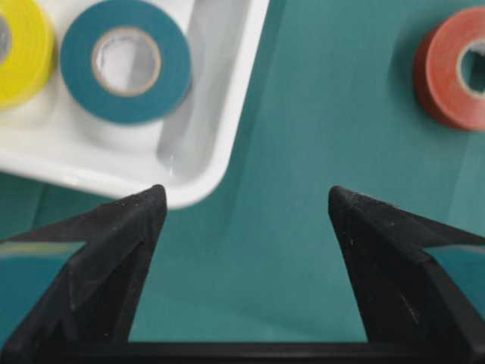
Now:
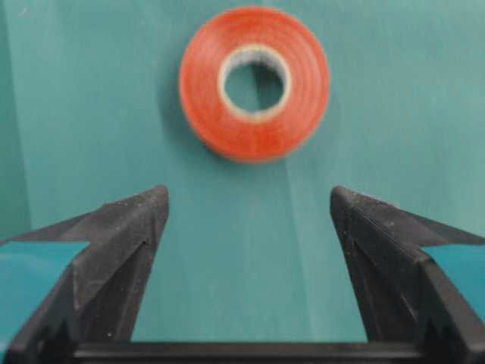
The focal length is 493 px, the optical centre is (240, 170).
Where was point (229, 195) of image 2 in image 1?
[420, 147]
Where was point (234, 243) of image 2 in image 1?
[410, 185]
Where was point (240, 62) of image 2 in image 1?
[473, 49]
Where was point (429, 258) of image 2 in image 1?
on the gripper
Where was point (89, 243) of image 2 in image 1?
on the gripper
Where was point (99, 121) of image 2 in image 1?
[347, 45]
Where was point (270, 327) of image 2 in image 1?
hidden
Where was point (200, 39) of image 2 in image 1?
[460, 18]
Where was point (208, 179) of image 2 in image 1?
[410, 128]
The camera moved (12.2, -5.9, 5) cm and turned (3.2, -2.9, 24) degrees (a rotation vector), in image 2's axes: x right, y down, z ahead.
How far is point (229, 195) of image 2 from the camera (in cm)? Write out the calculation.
In image 1: (420, 147)
Lens distortion: small
With the camera's turn undone = (420, 147) rotated by (-3.2, 2.9, -24) degrees = (427, 96)
Parallax in x = 427 - 229 = 198 px
Pixels from centre = 427 - 240 = 187 px
Depth = (focal length * move right - pixels from centre * move ahead) / parallax = (493 * 12.2 - 187 * 5) / 198 = (6014.6 - 935) / 198 = 5079.6 / 198 = 25.7 cm
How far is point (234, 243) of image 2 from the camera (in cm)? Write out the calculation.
In image 1: (410, 185)
Lens distortion: small
With the camera's turn undone = (410, 185) rotated by (-3.2, 2.9, -24) degrees = (435, 135)
Parallax in x = 435 - 234 = 201 px
Pixels from centre = 435 - 240 = 195 px
Depth = (focal length * move right - pixels from centre * move ahead) / parallax = (493 * 12.2 - 195 * 5) / 201 = (6014.6 - 975) / 201 = 5039.6 / 201 = 25.1 cm
